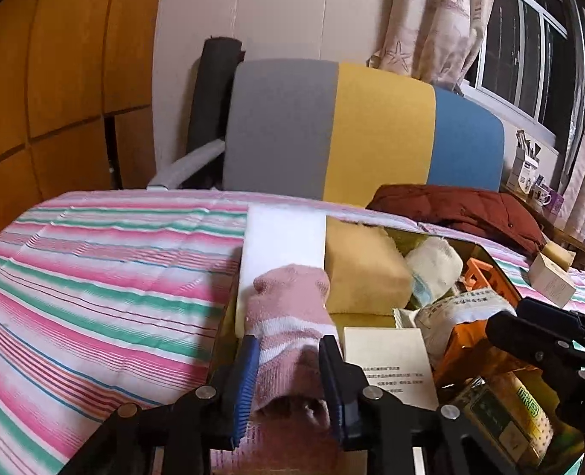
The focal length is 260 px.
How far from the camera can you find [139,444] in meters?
0.045

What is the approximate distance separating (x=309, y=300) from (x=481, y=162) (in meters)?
1.061

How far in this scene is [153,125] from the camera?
1.131 meters

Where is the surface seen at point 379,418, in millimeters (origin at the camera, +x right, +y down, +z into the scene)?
(25, 50, 58)

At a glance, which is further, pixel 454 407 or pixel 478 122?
pixel 478 122

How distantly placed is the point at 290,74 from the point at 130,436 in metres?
0.997

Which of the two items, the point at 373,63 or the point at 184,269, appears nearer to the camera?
the point at 184,269

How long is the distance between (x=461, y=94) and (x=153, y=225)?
1.215 metres

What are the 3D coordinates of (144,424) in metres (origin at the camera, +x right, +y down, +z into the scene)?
(-0.045, 0.054, 0.054)

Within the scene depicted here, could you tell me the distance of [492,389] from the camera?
11.2 cm

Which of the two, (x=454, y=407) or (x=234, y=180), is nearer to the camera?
(x=454, y=407)

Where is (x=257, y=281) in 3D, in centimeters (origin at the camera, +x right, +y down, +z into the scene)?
(-2.0, 2.5, 14.8)

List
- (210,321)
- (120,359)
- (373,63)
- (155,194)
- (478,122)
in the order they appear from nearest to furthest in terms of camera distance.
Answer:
(120,359)
(210,321)
(155,194)
(478,122)
(373,63)

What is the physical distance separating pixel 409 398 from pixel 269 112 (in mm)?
919

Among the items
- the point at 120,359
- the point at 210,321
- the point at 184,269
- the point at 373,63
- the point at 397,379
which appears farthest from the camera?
the point at 373,63

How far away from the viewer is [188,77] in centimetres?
101.0

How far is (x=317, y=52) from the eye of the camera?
934 mm

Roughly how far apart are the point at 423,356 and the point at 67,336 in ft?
0.912

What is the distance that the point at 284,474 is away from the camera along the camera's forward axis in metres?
0.080

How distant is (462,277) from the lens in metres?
0.231

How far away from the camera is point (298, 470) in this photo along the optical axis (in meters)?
0.080

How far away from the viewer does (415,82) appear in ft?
2.571

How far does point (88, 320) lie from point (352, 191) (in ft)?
2.813
